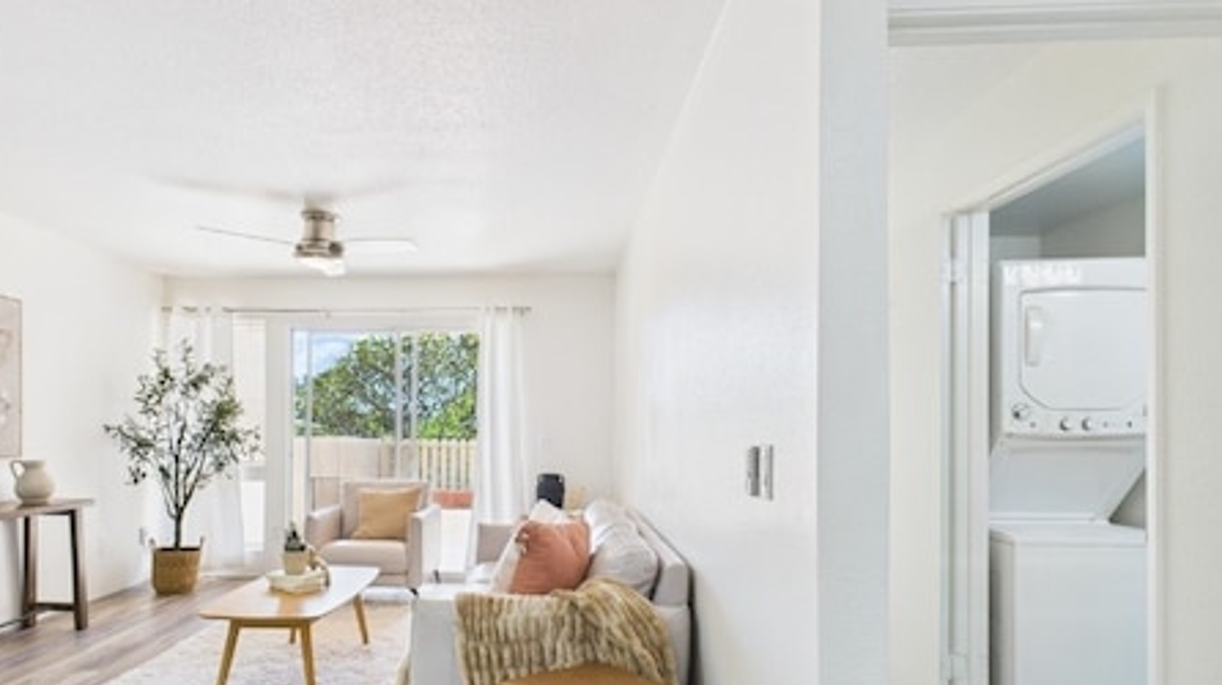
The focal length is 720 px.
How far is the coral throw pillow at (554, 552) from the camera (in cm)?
266.7
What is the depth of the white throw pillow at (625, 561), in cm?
259.8
